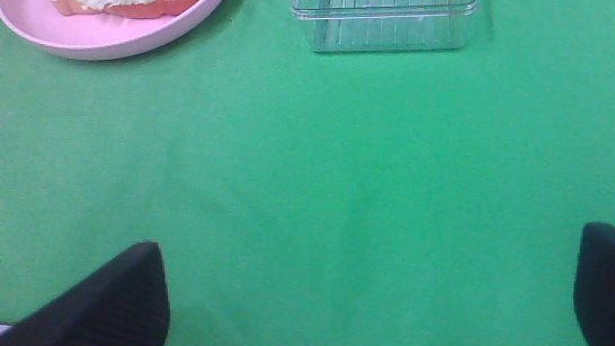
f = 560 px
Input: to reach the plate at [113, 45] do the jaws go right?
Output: nope
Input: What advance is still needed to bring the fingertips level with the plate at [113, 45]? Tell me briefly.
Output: 12.6 inches forward.
